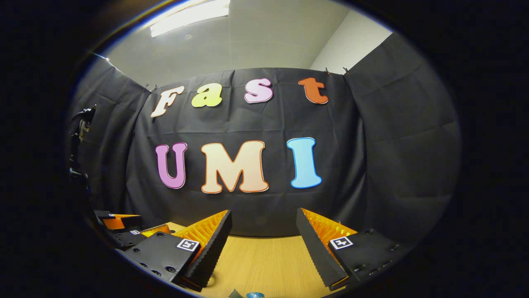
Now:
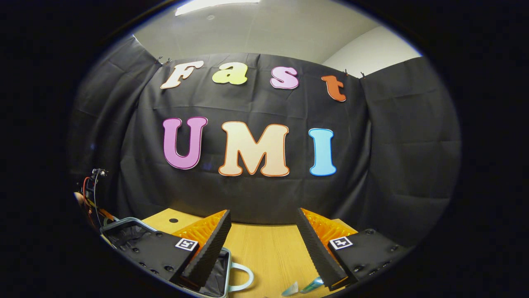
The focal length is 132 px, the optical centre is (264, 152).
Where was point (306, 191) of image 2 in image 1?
[288, 205]
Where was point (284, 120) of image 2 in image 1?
[261, 134]
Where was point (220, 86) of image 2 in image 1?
[199, 110]
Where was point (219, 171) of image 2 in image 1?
[202, 189]
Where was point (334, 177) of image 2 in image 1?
[321, 187]
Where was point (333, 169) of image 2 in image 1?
[318, 180]
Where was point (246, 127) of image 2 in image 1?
[223, 148]
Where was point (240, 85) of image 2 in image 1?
[216, 106]
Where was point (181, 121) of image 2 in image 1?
[168, 147]
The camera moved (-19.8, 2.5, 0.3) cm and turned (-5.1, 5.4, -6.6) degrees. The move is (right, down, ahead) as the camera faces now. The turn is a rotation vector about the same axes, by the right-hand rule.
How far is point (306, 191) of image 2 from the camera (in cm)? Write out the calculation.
In image 1: (288, 205)
Lens distortion: too large to triangulate
Depth ≈ 70.6 cm
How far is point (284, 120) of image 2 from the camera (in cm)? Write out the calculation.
In image 1: (261, 134)
Lens distortion: too large to triangulate
Depth ≈ 74.7 cm
